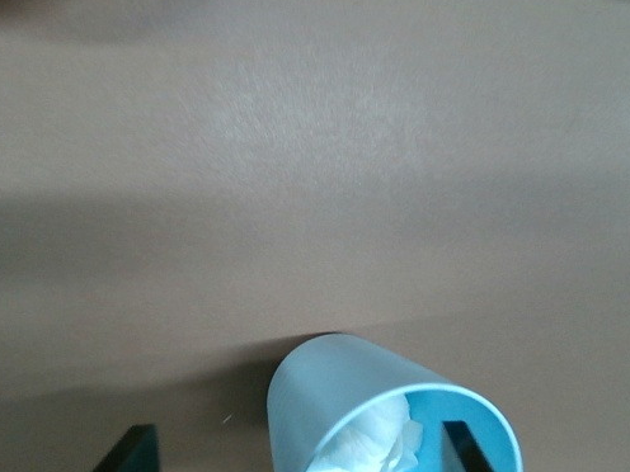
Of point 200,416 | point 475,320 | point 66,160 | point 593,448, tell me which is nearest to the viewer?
point 66,160

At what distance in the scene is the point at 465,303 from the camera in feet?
0.747

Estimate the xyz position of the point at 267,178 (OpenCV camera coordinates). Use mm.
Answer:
(-19, -23, 196)

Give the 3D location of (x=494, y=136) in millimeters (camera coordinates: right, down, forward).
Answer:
(82, -45, 221)

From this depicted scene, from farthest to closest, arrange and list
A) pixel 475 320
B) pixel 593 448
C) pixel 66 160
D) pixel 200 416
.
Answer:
1. pixel 593 448
2. pixel 475 320
3. pixel 200 416
4. pixel 66 160

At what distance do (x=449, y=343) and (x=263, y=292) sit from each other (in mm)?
92

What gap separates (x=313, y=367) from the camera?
0.179 m

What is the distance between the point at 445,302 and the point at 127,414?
0.143m

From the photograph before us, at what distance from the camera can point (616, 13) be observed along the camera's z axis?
231mm

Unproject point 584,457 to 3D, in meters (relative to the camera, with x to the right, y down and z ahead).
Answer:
(0.149, 0.123, 0.261)

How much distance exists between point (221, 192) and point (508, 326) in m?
0.151

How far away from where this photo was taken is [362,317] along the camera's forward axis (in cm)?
21.4

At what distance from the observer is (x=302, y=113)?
0.645ft

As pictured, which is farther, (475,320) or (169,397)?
(475,320)

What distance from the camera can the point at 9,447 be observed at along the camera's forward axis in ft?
0.597

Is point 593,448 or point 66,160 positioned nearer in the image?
point 66,160

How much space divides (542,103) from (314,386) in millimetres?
167

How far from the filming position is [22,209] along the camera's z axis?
0.174 metres

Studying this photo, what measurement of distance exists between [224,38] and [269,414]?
14.4cm

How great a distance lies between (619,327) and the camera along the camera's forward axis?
25.6 centimetres

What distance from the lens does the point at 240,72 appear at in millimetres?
189

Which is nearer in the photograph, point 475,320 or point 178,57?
point 178,57
